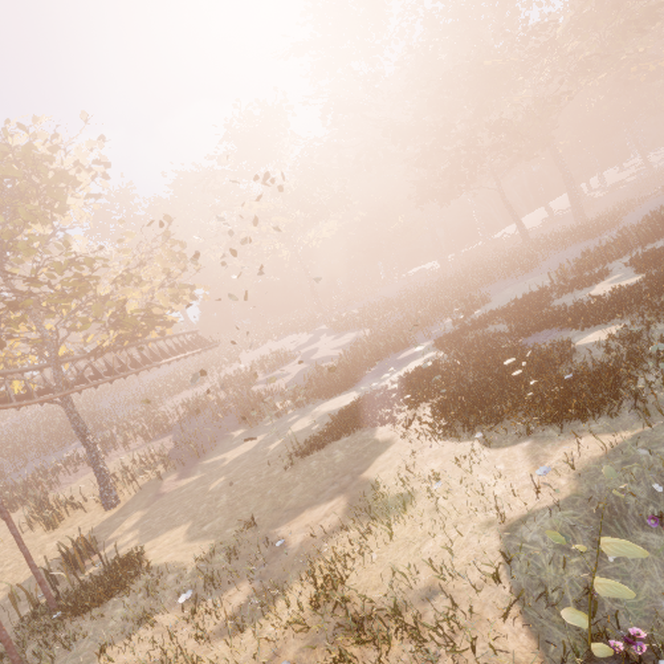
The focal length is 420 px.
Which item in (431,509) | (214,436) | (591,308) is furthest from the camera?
(214,436)

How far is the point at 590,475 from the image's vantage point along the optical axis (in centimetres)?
670

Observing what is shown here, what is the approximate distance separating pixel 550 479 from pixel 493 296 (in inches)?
1107

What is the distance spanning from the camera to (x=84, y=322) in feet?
73.2

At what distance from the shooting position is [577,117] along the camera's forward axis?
6260 centimetres

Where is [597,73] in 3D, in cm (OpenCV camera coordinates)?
(2945, -2865, 4484)

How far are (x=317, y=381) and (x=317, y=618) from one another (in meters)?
22.4

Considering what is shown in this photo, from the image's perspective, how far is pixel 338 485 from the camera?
40.9 feet

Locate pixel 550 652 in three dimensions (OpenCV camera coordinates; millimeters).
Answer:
(2731, 3986, 5251)

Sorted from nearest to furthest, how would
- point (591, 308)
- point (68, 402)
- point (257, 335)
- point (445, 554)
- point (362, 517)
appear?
point (445, 554)
point (362, 517)
point (591, 308)
point (68, 402)
point (257, 335)

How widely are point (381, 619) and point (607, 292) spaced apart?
15954mm

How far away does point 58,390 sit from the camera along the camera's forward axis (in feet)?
76.0

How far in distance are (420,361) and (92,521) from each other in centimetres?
1855

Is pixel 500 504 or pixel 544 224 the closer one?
pixel 500 504

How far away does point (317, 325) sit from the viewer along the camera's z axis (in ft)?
164

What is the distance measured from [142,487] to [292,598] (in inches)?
729

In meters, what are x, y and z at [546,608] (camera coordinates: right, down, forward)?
(2.84, 3.65, 5.55)

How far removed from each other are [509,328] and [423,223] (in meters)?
43.2

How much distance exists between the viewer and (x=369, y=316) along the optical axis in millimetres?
40403

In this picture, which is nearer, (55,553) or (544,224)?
(55,553)

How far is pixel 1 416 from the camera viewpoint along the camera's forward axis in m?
60.6

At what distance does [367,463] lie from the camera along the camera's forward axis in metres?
12.7

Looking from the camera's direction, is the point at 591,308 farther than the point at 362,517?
Yes
